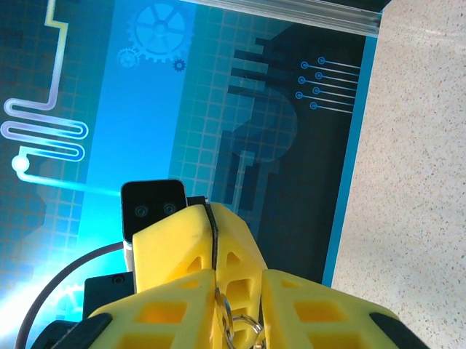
lateral offset of the key seen at x=228, y=318 from the gripper fingers? Reply in plain English.
Roughly 0.3 centimeters to the left for the key seen at x=228, y=318.
